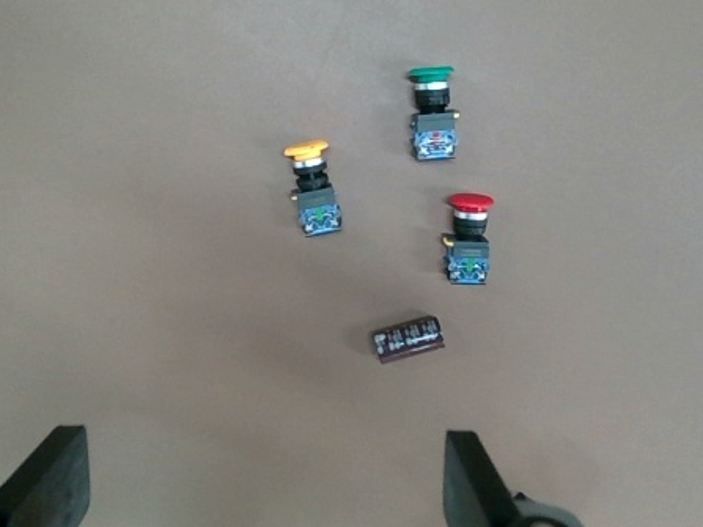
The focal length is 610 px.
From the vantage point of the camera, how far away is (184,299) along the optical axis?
22.46 inches

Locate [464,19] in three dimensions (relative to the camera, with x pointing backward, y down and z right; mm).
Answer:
(-524, -213, 98)

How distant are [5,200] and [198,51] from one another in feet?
0.747

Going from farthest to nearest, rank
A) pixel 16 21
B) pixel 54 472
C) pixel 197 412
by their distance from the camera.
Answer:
pixel 197 412, pixel 16 21, pixel 54 472

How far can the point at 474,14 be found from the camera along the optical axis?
1.718ft

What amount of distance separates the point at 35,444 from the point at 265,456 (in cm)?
23.0

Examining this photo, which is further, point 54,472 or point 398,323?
point 398,323

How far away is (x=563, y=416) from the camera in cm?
61.7

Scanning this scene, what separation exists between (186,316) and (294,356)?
0.361 feet

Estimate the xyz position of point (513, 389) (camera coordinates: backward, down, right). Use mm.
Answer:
(-608, 121, 155)

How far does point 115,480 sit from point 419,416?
1.020ft

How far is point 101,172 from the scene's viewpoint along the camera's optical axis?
0.538m

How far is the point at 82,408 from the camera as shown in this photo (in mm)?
591

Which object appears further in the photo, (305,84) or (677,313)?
(677,313)

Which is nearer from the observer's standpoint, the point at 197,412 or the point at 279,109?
the point at 279,109

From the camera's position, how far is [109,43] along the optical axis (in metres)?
0.512

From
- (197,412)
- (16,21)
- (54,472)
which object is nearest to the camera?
(54,472)

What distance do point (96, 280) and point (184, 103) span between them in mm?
187

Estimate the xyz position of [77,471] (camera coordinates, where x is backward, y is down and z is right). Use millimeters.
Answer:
(-146, 50, -67)

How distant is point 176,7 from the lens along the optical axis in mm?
508

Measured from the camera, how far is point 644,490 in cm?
64.0

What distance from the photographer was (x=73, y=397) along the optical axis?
58.8 centimetres

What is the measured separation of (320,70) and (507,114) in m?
0.172
